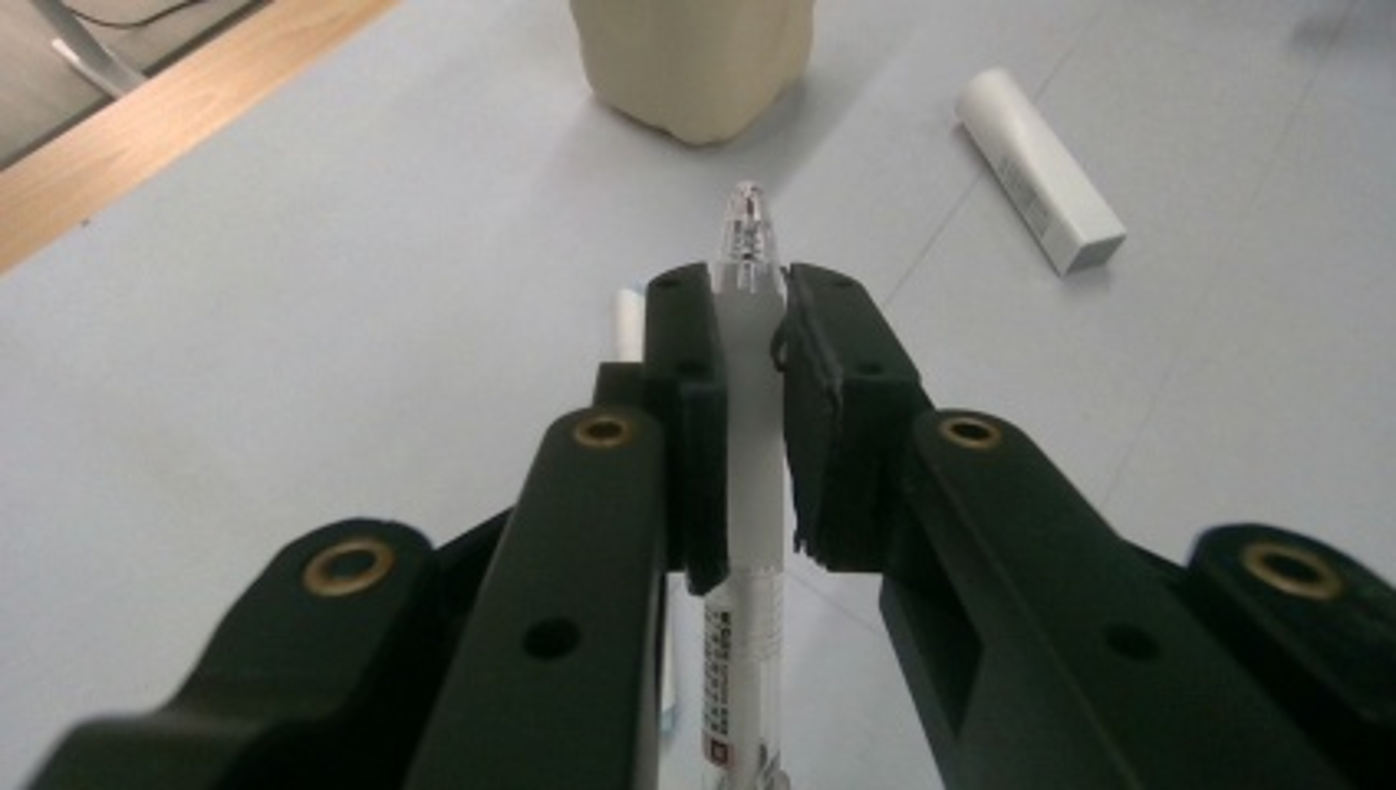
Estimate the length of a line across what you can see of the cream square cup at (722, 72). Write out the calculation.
Real size: about 9.0 cm
Endpoints: (587, 72), (801, 72)
Size in pixels = 801 - 587 = 214 px
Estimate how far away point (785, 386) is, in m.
0.103
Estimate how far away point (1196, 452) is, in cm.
22.5
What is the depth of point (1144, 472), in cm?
22.2
